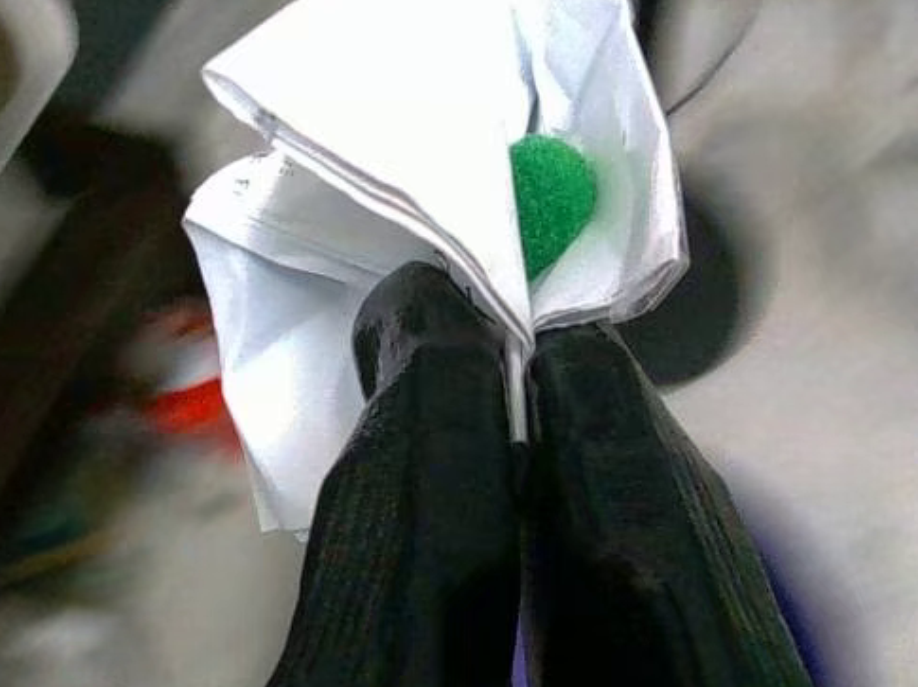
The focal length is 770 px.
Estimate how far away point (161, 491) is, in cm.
86.5
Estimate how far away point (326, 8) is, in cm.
10.3
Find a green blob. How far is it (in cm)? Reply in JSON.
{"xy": [553, 176], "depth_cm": 10.2}
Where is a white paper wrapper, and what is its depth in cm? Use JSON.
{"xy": [388, 88], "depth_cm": 9.1}
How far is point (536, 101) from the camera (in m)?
0.110
